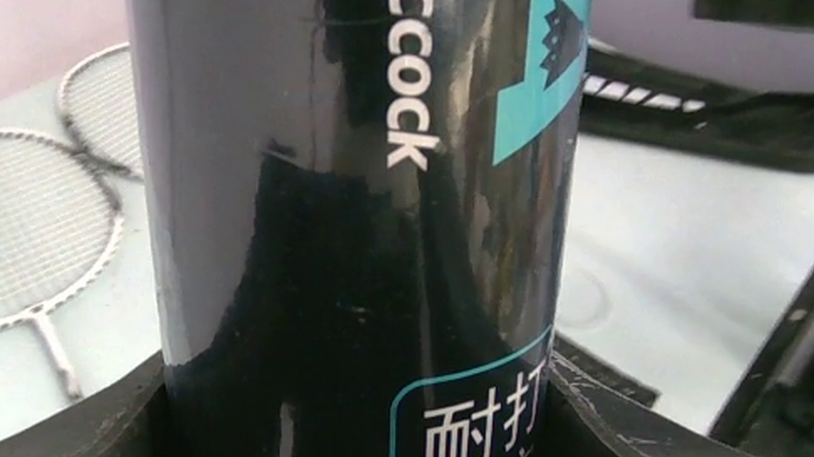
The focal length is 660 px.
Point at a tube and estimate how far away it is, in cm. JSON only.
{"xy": [365, 200], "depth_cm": 7.7}
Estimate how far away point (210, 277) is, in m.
0.086
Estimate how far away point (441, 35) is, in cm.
7.2
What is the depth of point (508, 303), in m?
0.087
